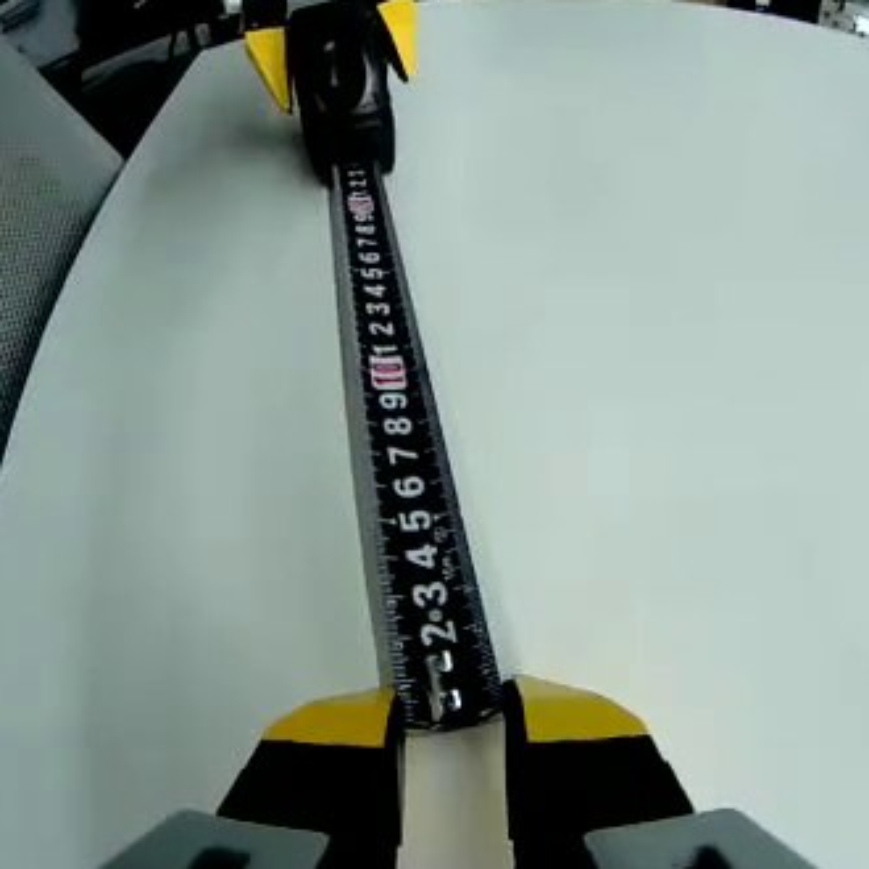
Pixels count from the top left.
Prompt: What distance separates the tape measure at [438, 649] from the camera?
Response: 11.8 centimeters.

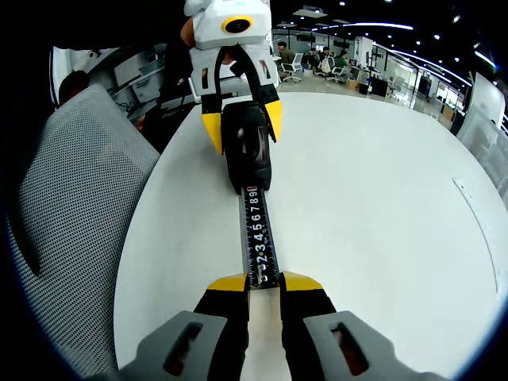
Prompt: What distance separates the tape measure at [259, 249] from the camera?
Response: 12.4 centimeters.

